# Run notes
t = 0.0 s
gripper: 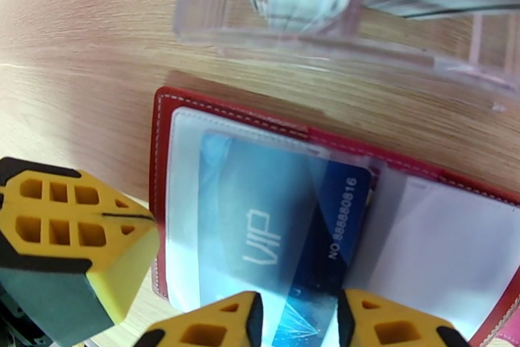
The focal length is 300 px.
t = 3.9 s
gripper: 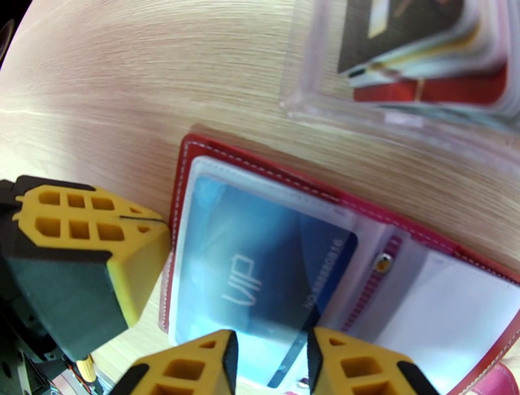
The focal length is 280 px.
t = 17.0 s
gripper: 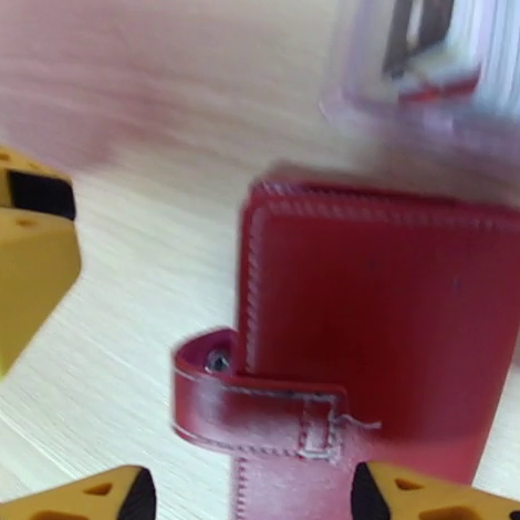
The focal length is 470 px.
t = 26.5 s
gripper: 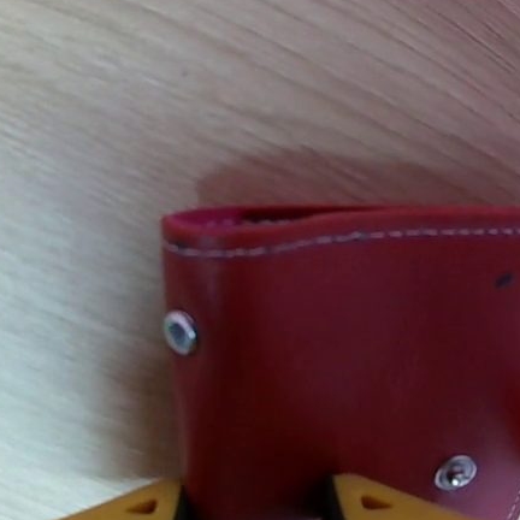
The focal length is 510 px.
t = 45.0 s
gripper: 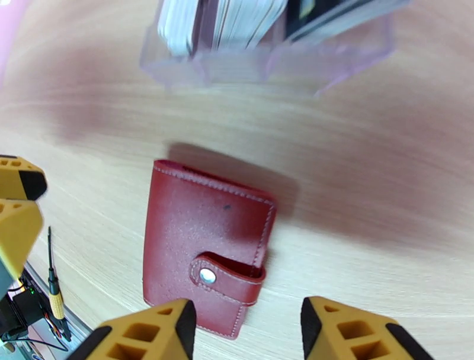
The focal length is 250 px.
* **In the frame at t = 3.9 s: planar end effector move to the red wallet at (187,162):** 3.2cm left, 5.4cm up.
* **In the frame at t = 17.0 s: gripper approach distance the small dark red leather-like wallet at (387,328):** 2.1cm.
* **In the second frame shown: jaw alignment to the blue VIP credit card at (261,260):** 0.5cm left, 2.7cm up.
